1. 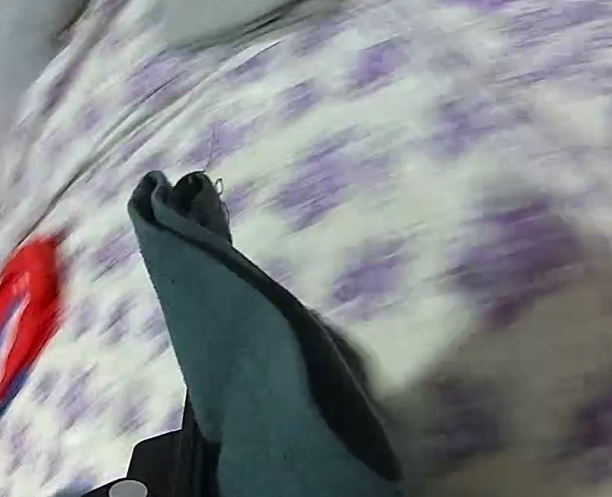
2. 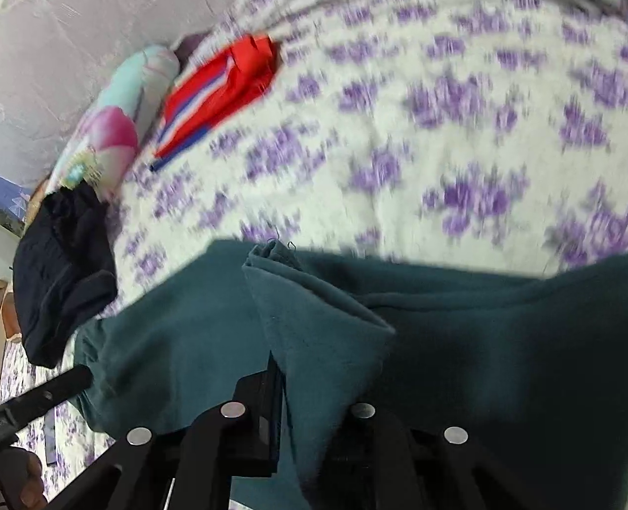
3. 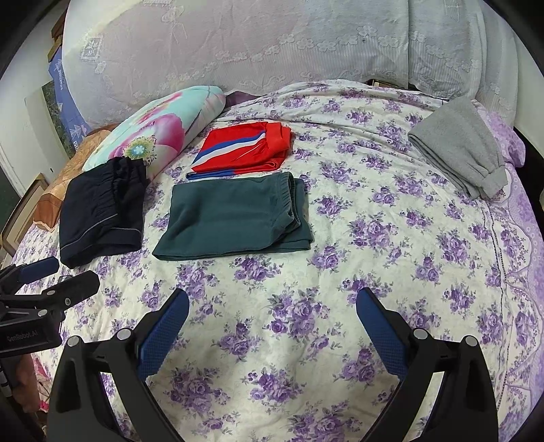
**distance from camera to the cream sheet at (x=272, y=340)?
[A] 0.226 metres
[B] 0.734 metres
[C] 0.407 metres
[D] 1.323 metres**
[A]

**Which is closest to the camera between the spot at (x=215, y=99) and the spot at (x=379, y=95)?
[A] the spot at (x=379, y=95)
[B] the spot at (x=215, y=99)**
[A]

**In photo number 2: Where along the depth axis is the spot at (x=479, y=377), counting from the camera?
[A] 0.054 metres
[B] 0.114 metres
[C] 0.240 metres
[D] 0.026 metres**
[B]

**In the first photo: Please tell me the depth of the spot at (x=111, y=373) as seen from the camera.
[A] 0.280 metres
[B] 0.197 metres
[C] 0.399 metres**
[C]

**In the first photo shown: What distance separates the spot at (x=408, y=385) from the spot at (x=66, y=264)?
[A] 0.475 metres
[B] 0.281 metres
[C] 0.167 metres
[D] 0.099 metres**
[A]

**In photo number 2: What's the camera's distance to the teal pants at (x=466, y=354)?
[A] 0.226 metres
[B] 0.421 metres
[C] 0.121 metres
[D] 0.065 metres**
[C]

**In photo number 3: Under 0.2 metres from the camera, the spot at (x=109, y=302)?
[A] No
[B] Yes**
[A]

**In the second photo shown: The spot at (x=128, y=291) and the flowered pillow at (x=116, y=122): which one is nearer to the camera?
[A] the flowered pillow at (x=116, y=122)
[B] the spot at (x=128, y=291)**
[B]

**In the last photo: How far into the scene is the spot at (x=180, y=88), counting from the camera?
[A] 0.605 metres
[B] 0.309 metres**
[A]

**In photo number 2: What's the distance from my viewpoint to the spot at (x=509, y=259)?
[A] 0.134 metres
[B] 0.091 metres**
[A]

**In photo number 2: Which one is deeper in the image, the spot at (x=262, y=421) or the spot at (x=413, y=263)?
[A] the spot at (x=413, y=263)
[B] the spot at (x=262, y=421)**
[A]

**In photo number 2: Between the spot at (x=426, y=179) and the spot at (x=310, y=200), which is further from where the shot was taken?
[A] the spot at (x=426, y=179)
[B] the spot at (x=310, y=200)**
[B]

